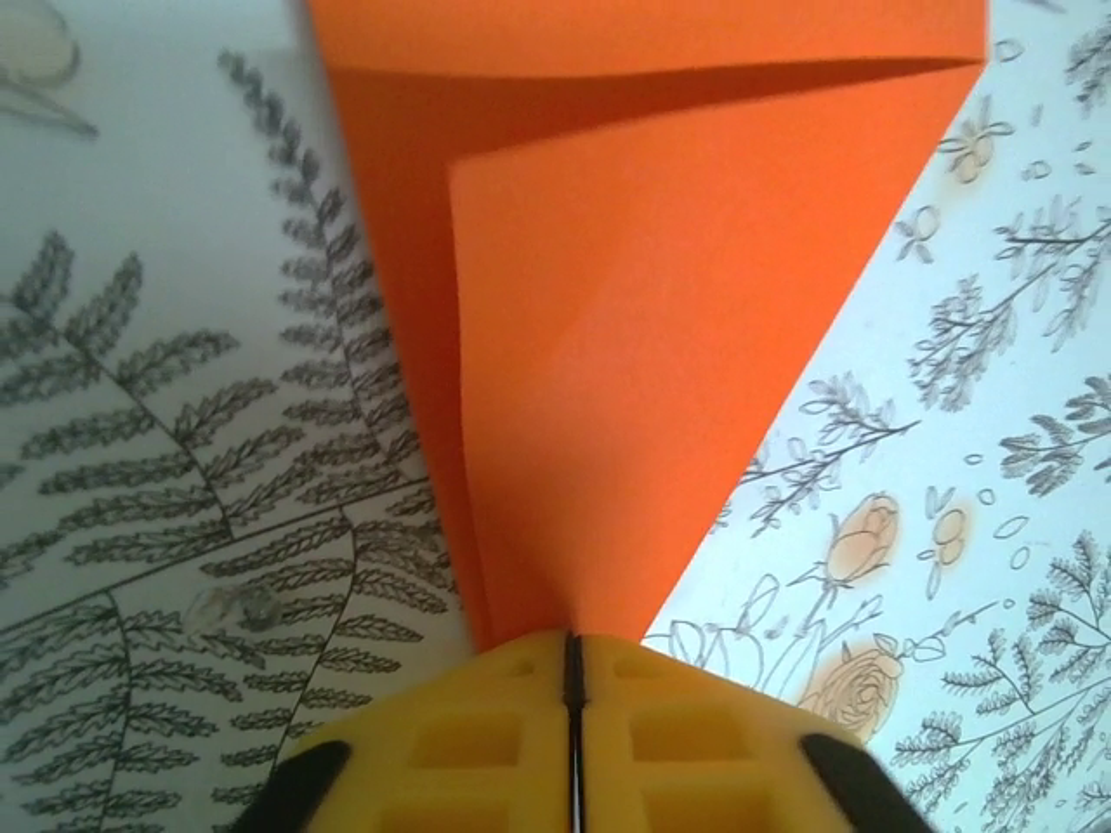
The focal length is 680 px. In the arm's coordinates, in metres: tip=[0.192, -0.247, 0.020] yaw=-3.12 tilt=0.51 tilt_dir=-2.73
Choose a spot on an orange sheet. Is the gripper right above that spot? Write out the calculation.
Orange sheet: at (631, 200)
Where the gripper would land: (551, 638)
Error right in the image ≈ 0.008 m
Error up in the image ≈ 0.061 m
Image right, in the arm's axes = (cos(yaw), sin(yaw)) = (cos(-3.12), sin(-3.12)) = (-1.000, -0.022)
Image up, in the arm's axes = (-sin(yaw), cos(yaw)) = (0.022, -1.000)
Move = error right × image right + error up × image up = 0.008 × (-1.000, -0.022) + 0.061 × (0.022, -1.000) = (-0.007, -0.061) m
New position = tip + move = (0.192, -0.247) + (-0.007, -0.061) = (0.185, -0.308) m
Length of the move = √((-0.007)² + (-0.061)²) = 0.061 m
Lined up (within 0.02 m)? 0.061 ≥ 0.02, so no
